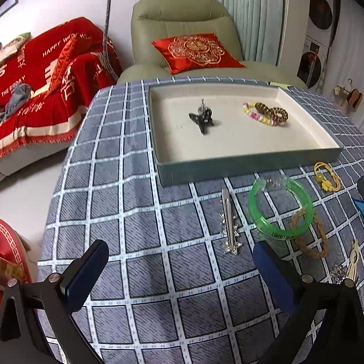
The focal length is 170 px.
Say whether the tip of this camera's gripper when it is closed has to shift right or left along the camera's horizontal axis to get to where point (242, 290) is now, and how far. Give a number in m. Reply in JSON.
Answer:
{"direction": "right", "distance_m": 0.053}

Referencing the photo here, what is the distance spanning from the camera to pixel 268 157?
16.8cm

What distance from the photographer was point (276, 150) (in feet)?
0.702

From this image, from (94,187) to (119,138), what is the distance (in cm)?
8.9

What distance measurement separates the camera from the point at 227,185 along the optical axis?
182mm

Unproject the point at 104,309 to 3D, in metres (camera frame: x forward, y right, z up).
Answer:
(0.107, -0.067, -0.108)

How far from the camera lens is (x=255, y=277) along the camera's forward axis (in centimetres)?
12.2

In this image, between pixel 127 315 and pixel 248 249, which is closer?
pixel 127 315

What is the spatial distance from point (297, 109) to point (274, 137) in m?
0.132

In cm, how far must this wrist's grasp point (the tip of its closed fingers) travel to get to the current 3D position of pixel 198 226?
3.1

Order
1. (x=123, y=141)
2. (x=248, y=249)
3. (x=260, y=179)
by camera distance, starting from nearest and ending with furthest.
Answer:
(x=248, y=249) < (x=260, y=179) < (x=123, y=141)

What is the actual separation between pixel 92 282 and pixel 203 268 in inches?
3.54

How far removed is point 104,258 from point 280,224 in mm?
160

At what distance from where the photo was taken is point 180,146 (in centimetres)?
21.6

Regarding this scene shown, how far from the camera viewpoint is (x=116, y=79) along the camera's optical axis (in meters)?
0.680

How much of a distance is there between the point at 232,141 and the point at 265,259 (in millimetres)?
172

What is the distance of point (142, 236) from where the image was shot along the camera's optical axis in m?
0.148

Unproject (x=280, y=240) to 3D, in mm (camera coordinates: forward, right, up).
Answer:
(141, 97, -56)

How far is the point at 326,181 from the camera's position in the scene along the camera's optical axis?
0.176m

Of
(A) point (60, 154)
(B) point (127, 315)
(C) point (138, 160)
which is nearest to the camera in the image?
(B) point (127, 315)

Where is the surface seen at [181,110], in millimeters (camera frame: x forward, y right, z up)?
(272, -1, 119)

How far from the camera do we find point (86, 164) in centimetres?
20.3

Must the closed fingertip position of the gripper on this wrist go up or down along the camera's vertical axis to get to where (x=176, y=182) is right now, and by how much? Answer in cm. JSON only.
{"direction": "up", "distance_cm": 4.1}

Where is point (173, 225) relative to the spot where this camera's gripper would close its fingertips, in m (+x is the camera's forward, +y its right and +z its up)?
(0.027, -0.007, 0.002)

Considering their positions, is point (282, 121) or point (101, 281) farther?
point (282, 121)

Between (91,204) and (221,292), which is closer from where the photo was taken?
(221,292)

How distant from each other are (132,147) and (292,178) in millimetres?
215
